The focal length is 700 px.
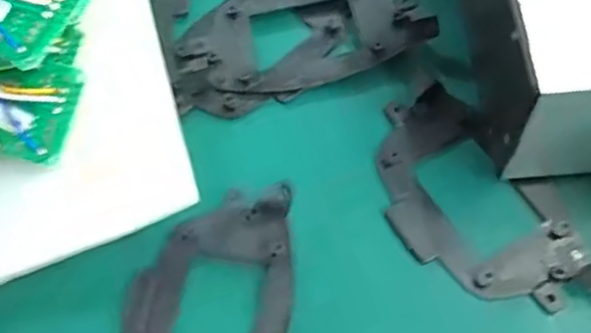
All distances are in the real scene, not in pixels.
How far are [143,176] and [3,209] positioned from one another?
66mm

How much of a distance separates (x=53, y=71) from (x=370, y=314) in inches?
7.26

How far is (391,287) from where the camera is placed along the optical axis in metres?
0.31

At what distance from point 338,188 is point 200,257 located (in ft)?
0.23

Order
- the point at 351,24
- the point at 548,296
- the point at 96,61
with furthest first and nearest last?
the point at 351,24, the point at 96,61, the point at 548,296

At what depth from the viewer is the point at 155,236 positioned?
12.41 inches

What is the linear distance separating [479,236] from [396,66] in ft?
0.32

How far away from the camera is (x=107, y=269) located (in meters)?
0.31

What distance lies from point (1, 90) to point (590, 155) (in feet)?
0.88

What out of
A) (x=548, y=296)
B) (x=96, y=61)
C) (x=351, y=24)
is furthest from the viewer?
(x=351, y=24)

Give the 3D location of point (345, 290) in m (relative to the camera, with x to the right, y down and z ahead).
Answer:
(0.022, 0.053, 0.303)

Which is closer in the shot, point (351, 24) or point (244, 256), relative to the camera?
point (244, 256)

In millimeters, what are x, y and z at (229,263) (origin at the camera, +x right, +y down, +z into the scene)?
(-29, 43, 309)

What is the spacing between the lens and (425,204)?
31.6 cm

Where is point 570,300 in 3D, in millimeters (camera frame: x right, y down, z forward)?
(115, 56, 297)

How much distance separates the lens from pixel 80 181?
0.31 metres

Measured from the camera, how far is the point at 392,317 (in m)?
0.30

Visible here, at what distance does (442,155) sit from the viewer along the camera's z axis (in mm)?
324

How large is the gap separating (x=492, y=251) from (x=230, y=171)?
0.400 ft

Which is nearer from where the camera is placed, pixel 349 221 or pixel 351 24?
pixel 349 221

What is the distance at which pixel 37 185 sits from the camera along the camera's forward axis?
31.1 cm

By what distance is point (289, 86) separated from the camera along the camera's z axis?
34.7 cm

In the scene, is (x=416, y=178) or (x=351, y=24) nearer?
(x=416, y=178)
